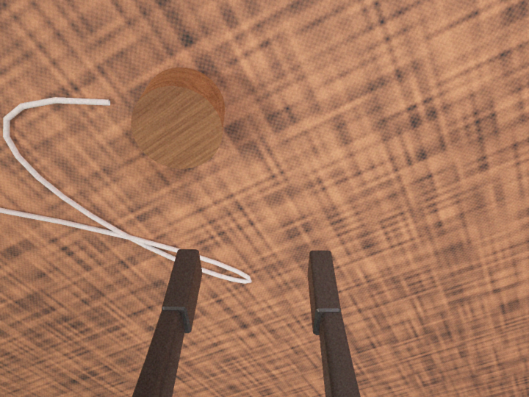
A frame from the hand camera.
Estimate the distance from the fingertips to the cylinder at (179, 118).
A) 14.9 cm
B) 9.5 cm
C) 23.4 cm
B

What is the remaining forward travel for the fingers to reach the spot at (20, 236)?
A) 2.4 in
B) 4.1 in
B

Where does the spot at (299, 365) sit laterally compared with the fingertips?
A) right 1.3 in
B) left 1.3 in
A

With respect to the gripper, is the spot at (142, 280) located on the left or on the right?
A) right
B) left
B

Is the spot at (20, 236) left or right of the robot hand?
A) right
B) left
B

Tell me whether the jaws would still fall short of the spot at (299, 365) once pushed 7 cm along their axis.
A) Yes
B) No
A

